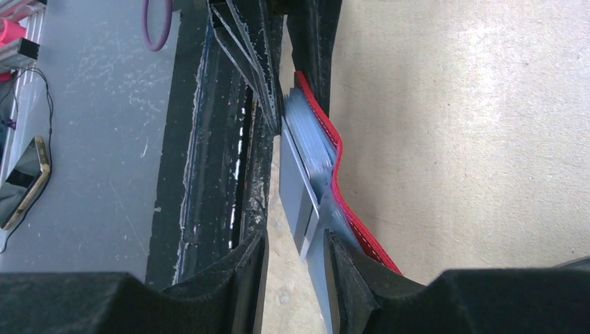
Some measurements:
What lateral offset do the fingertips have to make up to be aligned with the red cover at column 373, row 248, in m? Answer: right by 0.033m
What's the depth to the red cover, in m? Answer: 0.128m
